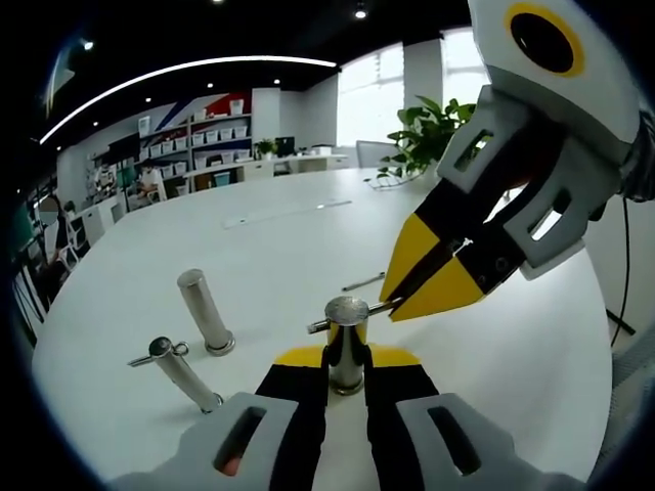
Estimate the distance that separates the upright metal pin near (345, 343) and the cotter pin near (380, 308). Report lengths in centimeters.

2.5 centimeters

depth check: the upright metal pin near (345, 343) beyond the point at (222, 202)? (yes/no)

No

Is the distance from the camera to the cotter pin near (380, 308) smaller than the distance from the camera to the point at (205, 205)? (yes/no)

Yes

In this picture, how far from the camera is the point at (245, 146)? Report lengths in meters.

4.197 meters

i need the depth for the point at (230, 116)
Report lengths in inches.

146.8 inches

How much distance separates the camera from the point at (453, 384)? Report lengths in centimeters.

11.1 centimeters

